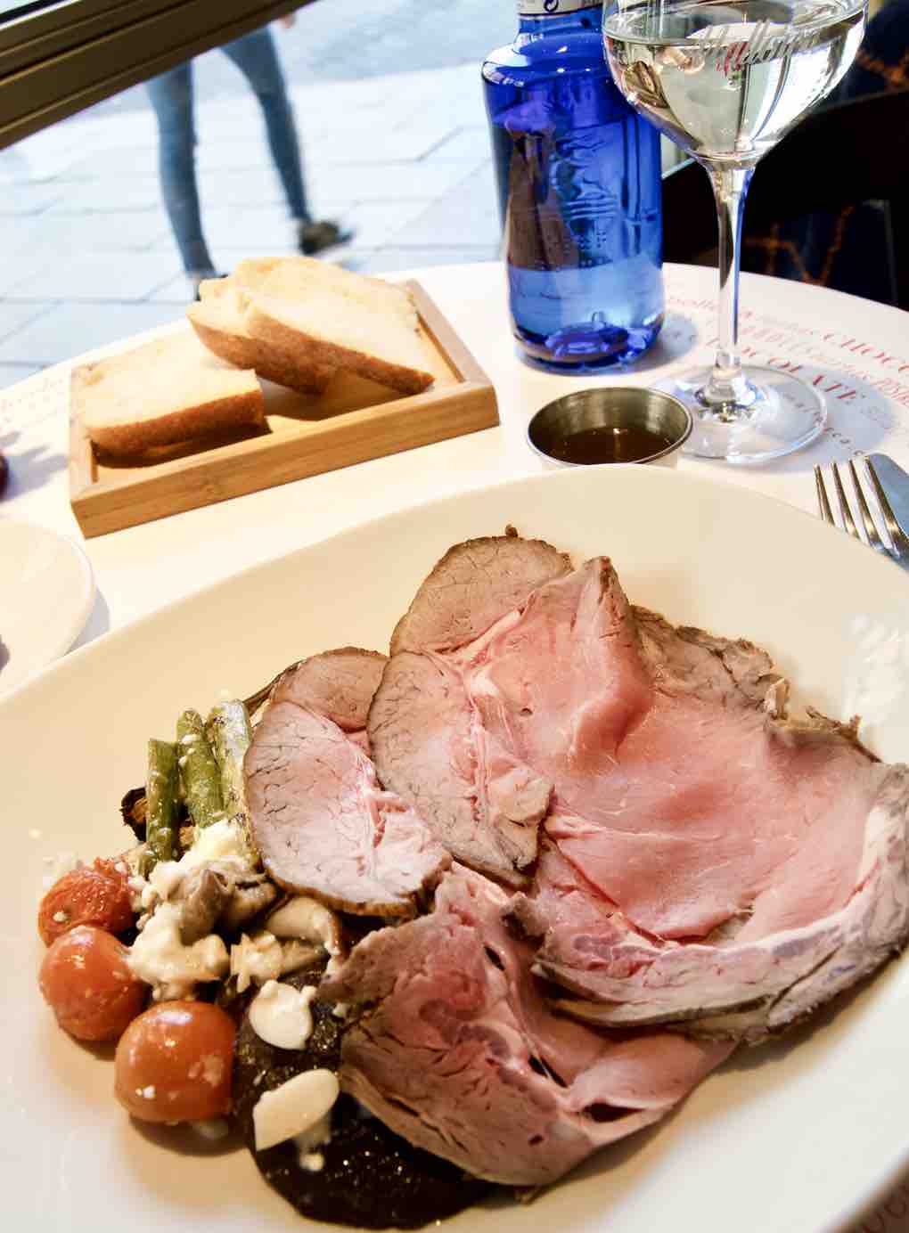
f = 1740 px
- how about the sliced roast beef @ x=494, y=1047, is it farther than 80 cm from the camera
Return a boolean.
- False
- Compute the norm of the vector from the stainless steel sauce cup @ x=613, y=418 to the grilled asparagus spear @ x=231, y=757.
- About 19.9 cm
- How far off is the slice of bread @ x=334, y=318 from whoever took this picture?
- About 72.1 cm
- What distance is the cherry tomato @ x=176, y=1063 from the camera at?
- About 42.8 cm
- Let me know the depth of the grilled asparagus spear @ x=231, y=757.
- About 50.3 cm
